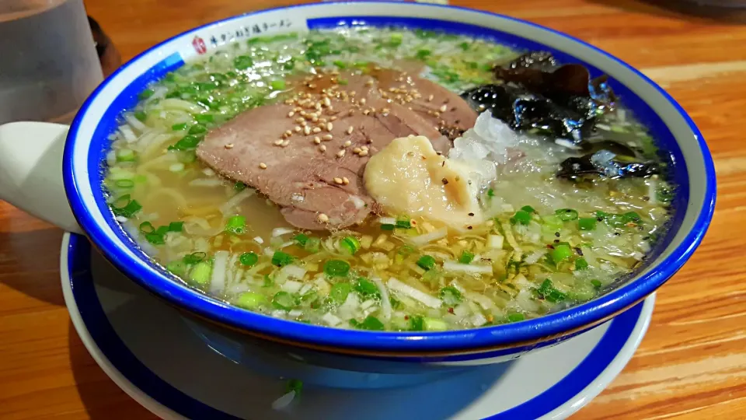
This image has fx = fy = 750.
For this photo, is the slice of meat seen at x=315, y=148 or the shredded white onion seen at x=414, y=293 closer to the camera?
shredded white onion
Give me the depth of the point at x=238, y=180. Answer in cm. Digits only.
24
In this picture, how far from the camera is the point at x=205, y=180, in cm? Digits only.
24
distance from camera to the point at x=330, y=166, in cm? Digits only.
24
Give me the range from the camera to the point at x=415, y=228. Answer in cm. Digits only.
22
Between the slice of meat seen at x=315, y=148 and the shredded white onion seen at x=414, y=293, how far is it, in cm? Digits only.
7
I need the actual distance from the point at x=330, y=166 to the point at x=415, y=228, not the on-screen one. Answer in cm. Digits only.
4
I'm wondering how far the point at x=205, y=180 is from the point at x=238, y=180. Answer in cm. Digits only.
1
